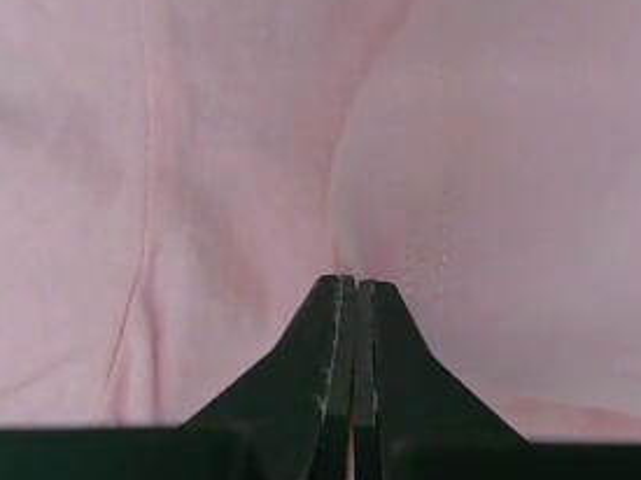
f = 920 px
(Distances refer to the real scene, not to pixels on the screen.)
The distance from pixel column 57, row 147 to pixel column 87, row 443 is 0.200 m.
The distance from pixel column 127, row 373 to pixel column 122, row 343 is 0.008 m.
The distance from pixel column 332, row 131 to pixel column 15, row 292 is 0.088 m.
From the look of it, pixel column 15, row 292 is 0.230 m from the camera.
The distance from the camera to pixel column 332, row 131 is 0.231 m.
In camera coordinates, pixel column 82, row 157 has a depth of 0.226 m.
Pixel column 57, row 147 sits 0.226 m from the camera.
